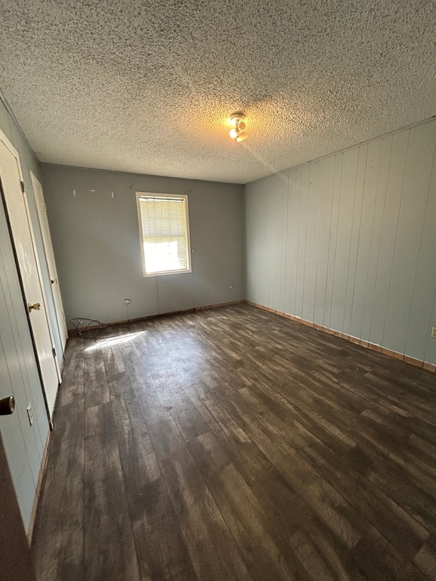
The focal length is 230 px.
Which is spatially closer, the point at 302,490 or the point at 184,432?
the point at 302,490

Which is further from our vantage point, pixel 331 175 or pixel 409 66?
pixel 331 175

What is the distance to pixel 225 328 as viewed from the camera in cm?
371

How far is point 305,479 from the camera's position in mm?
1365

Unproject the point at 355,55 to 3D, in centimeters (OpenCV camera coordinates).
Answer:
(81, -139, 138)

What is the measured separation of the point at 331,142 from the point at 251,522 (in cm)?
346

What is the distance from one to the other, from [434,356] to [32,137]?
185 inches

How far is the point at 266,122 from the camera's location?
2.19m

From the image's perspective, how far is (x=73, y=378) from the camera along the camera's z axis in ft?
8.05

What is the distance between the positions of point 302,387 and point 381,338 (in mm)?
1386

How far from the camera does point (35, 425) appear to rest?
1.44 meters

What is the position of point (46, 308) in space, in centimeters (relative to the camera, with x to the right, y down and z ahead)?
(-163, 17, 222)

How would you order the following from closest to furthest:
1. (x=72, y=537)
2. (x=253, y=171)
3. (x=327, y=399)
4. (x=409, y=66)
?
(x=72, y=537)
(x=409, y=66)
(x=327, y=399)
(x=253, y=171)

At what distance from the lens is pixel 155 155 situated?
3006 mm

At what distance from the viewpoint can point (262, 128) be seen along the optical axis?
90.4 inches

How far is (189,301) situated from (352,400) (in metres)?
3.21

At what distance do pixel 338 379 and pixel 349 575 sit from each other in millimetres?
1520

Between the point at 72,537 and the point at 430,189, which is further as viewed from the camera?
the point at 430,189

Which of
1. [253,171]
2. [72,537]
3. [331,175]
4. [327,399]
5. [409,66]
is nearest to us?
[72,537]

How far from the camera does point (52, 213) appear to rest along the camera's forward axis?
334 cm

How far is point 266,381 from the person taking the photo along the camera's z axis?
231 centimetres

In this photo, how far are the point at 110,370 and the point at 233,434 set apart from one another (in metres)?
1.60

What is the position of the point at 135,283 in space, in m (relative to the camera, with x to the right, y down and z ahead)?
(-1.44, -0.12, 4.05)
